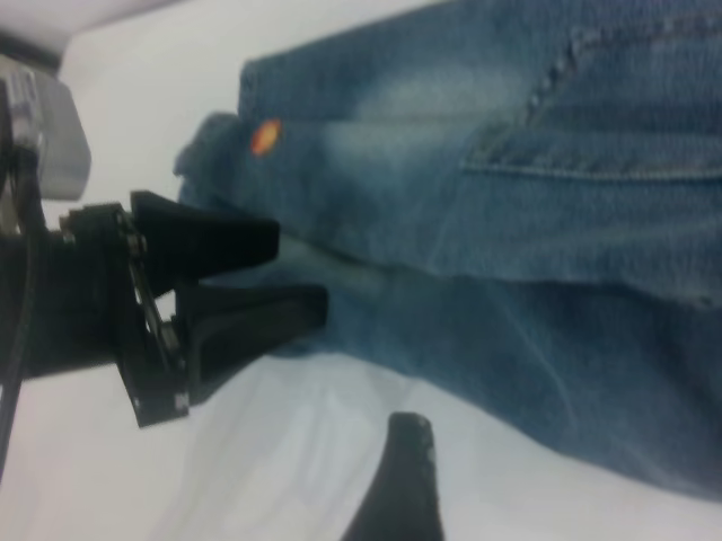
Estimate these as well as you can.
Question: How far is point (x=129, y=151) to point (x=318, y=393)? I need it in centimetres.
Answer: ~38 centimetres

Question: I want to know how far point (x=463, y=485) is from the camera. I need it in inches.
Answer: ~11 inches

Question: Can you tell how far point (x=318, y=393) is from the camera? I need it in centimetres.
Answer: ~35 centimetres

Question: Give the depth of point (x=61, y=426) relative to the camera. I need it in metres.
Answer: ~0.61 metres

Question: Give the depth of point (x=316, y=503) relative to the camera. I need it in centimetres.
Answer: ~34 centimetres

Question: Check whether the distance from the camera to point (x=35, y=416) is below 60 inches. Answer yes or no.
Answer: yes

